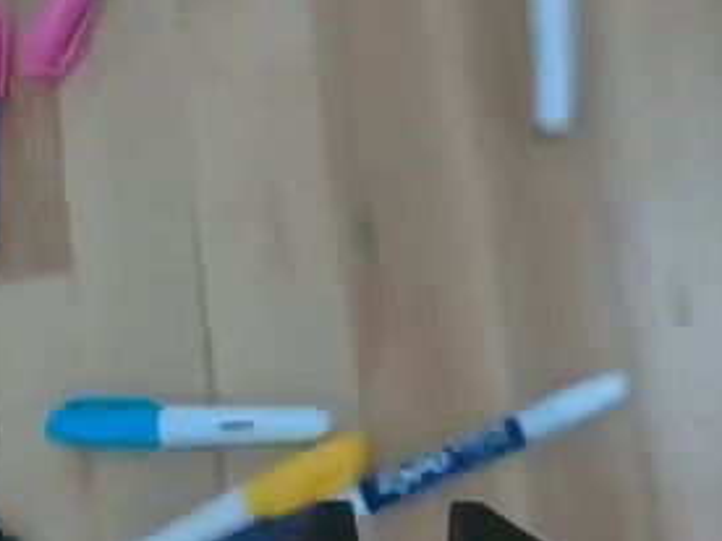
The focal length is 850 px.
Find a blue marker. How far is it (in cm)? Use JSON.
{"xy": [92, 422], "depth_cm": 25.7}
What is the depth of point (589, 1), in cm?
24.9
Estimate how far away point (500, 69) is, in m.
0.253
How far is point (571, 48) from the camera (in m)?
0.249
